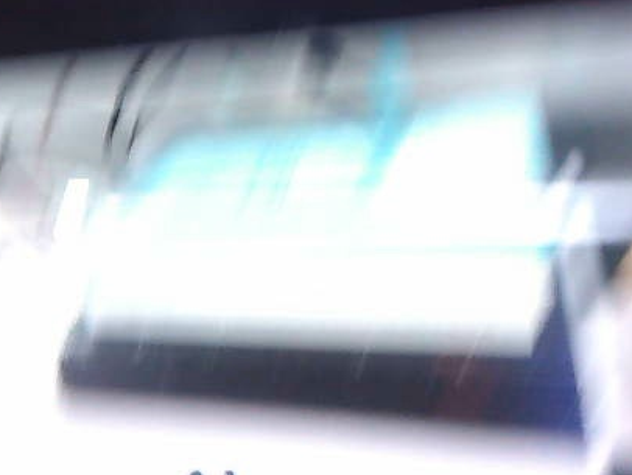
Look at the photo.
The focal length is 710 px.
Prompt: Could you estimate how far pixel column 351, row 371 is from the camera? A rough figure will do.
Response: 37 centimeters

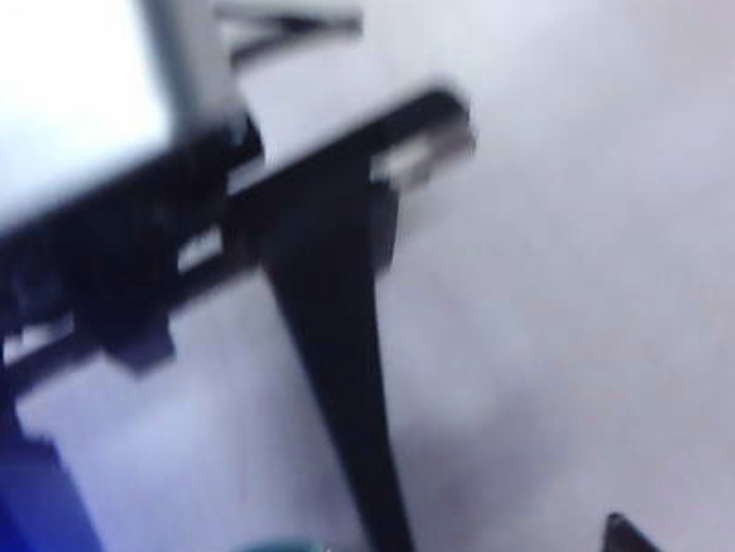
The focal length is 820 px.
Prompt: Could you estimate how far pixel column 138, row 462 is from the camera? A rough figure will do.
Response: 25 centimeters

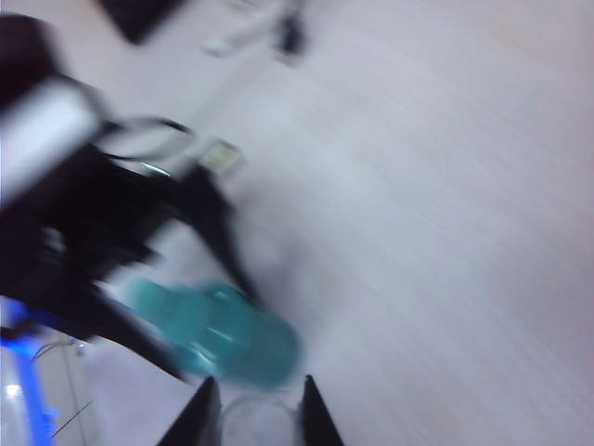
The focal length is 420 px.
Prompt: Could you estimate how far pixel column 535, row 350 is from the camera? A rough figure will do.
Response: 21 centimeters

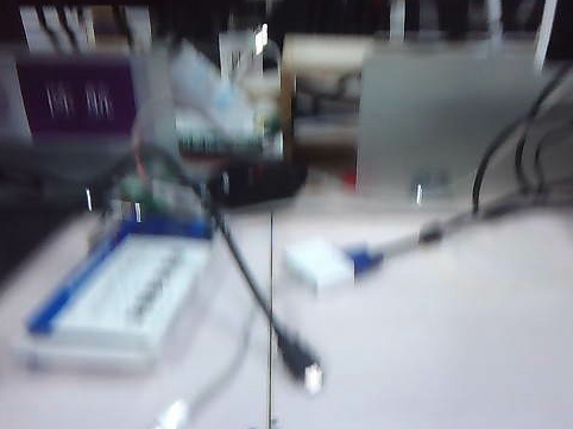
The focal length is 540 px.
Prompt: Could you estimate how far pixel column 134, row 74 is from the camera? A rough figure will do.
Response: 53 centimeters

